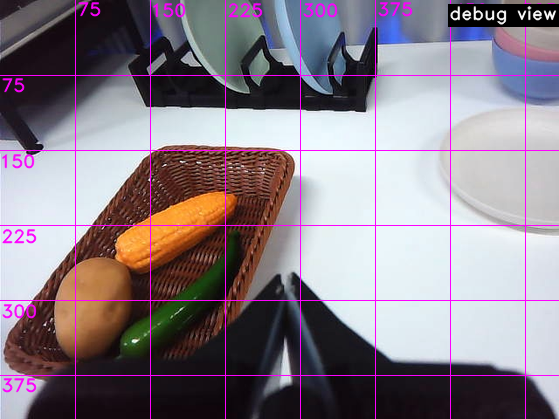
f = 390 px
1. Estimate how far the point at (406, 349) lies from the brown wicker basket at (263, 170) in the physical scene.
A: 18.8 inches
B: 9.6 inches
B
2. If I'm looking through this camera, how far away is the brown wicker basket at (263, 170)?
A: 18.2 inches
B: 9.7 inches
A
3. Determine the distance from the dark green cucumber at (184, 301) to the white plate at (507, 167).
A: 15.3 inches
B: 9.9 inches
A
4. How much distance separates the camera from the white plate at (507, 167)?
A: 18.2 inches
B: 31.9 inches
A
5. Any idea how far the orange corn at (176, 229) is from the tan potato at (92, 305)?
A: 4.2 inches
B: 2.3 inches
A
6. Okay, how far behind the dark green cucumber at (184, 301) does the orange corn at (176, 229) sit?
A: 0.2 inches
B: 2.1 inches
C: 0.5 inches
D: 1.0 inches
B
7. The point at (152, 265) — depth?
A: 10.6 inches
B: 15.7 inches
B
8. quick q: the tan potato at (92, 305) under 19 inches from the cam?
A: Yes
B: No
A
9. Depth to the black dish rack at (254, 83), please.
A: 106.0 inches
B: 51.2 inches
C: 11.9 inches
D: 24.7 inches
D
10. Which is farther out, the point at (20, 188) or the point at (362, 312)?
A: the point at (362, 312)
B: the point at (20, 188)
B
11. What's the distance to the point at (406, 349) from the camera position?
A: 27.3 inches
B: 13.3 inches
B
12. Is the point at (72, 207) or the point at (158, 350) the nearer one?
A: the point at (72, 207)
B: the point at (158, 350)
B
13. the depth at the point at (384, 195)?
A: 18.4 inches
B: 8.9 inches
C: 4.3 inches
A
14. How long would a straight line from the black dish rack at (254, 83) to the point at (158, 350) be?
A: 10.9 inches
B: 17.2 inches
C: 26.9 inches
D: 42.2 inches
B
